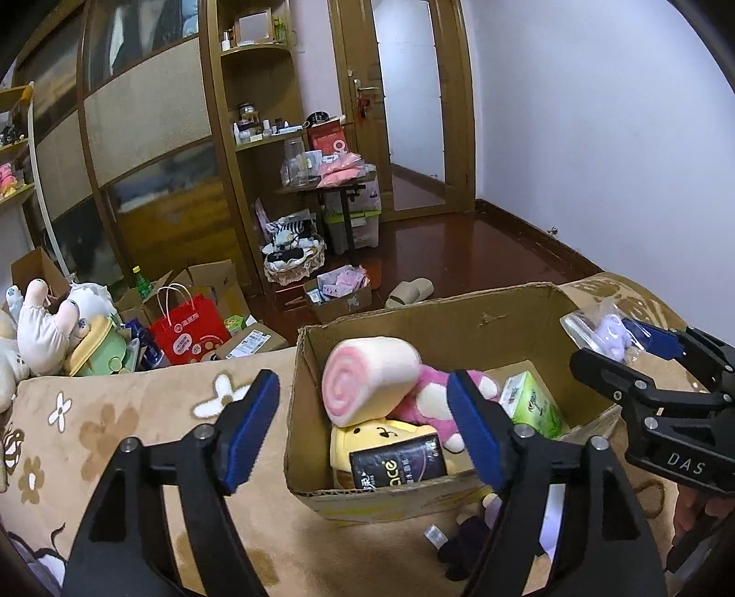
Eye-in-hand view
the surface at (x=140, y=268) vs the surface at (x=531, y=215) nearer = surface at (x=140, y=268)
the surface at (x=229, y=312) vs the surface at (x=249, y=433) nearer = surface at (x=249, y=433)
the surface at (x=320, y=531) vs the surface at (x=498, y=472) nearer = surface at (x=498, y=472)
